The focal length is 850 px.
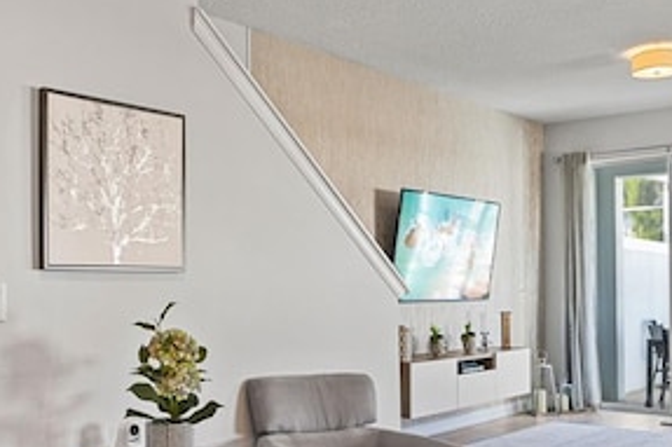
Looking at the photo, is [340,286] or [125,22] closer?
[125,22]

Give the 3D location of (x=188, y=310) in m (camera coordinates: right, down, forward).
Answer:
(-0.58, 0.34, 3.33)

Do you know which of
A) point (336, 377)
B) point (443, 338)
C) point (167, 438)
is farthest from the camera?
point (443, 338)

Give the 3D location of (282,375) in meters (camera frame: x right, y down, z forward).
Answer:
(-0.24, 0.67, 3.68)

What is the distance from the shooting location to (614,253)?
8432 mm

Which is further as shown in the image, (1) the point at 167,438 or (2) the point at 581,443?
(2) the point at 581,443

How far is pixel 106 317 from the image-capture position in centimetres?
304

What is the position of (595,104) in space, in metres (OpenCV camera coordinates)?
(2.35, -1.06, 7.89)

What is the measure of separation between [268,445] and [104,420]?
70 centimetres

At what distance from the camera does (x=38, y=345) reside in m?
2.82

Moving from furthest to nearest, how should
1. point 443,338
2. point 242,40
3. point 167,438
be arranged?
point 443,338
point 242,40
point 167,438

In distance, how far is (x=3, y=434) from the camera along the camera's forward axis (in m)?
2.71

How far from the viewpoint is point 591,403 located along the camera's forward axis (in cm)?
817

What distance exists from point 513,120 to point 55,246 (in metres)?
6.25

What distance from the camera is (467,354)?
7.03 m

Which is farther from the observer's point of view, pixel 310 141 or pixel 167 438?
pixel 310 141

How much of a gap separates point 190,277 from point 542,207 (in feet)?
19.7

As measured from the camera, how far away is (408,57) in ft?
20.6

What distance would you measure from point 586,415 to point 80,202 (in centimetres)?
612

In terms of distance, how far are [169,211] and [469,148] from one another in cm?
482

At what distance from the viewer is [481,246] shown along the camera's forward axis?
7594 mm

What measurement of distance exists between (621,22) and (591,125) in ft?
10.4

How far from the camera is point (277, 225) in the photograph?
376cm
